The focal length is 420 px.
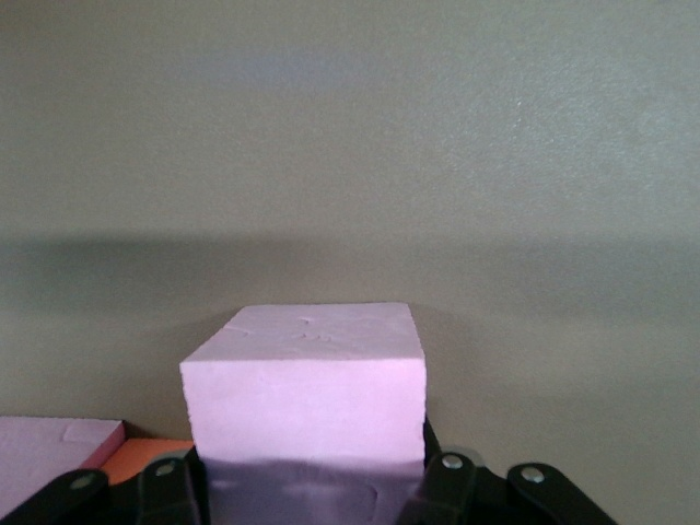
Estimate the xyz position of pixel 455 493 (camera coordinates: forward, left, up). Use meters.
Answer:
(0.096, -0.023, -0.052)

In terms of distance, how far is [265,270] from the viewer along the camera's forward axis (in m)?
0.164

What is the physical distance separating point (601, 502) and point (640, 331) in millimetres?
76

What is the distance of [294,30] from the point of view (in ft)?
0.492

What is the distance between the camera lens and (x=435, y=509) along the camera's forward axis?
8.7 centimetres

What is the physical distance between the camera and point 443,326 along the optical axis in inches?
6.55

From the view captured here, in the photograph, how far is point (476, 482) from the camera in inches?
4.23

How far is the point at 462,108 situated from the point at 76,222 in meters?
0.152

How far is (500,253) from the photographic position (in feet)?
0.529

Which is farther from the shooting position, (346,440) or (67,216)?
(67,216)

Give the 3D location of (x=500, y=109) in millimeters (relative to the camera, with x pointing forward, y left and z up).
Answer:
(153, -54, 56)

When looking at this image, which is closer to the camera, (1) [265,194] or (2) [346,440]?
(2) [346,440]

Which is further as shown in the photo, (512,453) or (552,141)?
(512,453)

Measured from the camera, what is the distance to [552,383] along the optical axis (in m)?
0.170

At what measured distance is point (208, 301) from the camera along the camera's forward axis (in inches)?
6.53

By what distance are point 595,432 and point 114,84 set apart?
23.2 cm

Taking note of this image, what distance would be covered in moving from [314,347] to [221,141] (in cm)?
8.9

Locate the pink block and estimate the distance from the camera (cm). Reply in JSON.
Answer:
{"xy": [306, 388], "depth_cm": 10.5}
